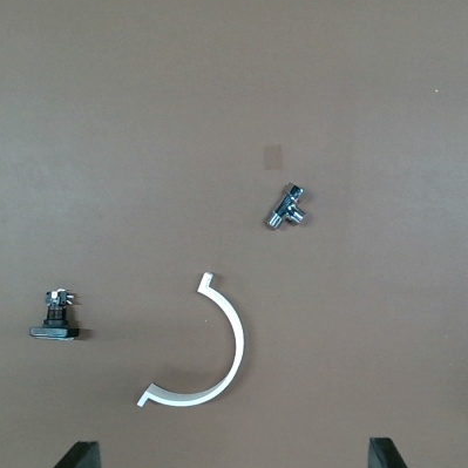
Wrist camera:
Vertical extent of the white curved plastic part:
20 mm.
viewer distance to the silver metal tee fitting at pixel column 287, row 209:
562 mm.
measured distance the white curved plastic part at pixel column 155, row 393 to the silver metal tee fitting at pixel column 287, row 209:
290 mm.
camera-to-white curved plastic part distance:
585 mm.
